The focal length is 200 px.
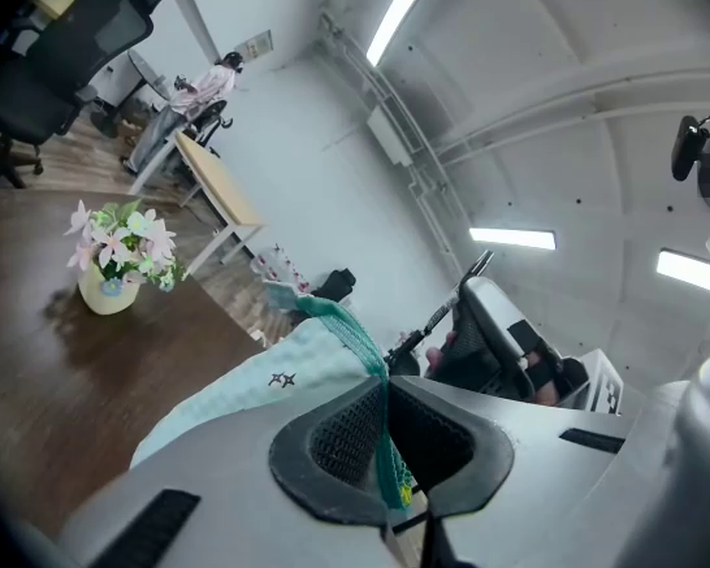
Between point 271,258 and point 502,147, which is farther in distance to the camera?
point 271,258

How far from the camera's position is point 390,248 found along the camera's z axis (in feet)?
11.576

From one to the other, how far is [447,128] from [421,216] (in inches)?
63.54

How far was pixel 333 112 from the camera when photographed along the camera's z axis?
270.6 centimetres

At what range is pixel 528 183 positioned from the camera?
1835mm

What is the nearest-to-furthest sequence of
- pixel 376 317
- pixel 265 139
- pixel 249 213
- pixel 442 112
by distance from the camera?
pixel 249 213, pixel 442 112, pixel 265 139, pixel 376 317

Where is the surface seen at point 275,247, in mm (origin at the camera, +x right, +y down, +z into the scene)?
(-1249, -559, 2985)

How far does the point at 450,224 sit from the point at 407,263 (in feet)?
3.719

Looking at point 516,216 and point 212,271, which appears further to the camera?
point 516,216

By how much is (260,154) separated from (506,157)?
360.4 centimetres

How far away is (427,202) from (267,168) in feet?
8.984

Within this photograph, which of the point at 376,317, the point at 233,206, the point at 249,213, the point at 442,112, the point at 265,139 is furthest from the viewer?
the point at 376,317

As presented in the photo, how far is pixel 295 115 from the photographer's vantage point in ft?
8.564

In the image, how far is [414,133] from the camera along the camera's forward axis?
7.521 ft

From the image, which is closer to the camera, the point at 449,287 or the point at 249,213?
the point at 249,213

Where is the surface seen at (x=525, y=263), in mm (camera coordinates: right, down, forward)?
(3071, -373, 2788)

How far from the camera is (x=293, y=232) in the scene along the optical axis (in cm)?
314.6

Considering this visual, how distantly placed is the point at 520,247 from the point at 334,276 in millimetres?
3270

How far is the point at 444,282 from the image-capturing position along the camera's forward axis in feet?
12.935

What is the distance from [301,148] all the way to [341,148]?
0.658 m

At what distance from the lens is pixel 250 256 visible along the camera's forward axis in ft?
10.167

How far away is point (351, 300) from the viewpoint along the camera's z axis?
363.8 cm

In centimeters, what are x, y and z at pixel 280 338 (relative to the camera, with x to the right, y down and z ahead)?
(-91.3, 66.0, 232.3)
